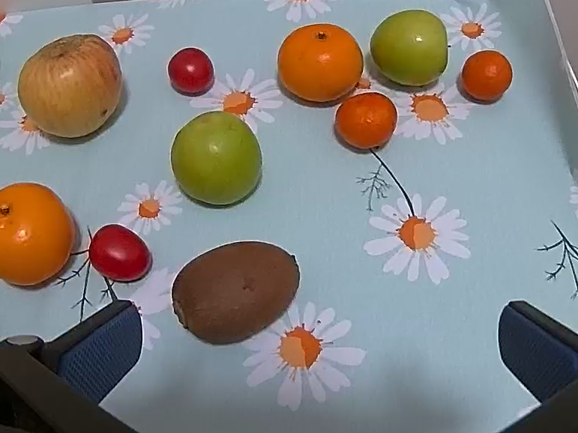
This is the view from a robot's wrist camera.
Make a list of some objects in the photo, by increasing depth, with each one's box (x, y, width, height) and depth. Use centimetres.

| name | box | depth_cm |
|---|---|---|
| brown kiwi | [172, 241, 128, 104] | 26.8 |
| red cherry tomato | [88, 224, 64, 58] | 29.6 |
| green fruit | [171, 112, 91, 94] | 31.4 |
| orange fruit | [334, 92, 63, 57] | 34.8 |
| orange fruit | [277, 23, 86, 80] | 36.8 |
| green fruit | [370, 10, 78, 76] | 37.1 |
| orange fruit | [460, 49, 53, 53] | 37.6 |
| red cherry tomato | [167, 48, 47, 47] | 38.6 |

